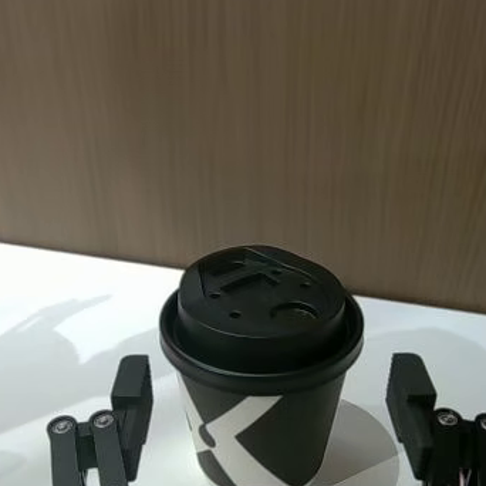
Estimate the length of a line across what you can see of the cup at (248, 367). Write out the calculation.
Real size: about 6.9 cm
Endpoints: (175, 367), (348, 367)
Size in pixels = 348 - 175 = 173 px
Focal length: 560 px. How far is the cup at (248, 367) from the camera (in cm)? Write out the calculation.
Distance = focal length * real size / size in pixels = 560 * 6.9 / 173 = 22.3 cm
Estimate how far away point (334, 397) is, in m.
0.24
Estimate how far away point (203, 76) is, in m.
0.39
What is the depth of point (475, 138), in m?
0.35
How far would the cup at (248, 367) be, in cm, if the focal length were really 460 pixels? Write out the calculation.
Distance = focal length * real size / size in pixels = 460 * 6.9 / 173 = 18.3 cm
